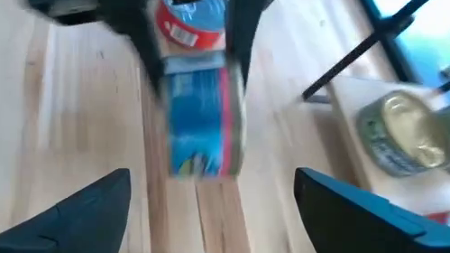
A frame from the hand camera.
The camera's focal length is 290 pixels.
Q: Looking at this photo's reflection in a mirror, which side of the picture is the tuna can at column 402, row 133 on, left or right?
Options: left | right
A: left
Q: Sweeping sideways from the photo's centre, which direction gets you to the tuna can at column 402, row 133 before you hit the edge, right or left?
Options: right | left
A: right
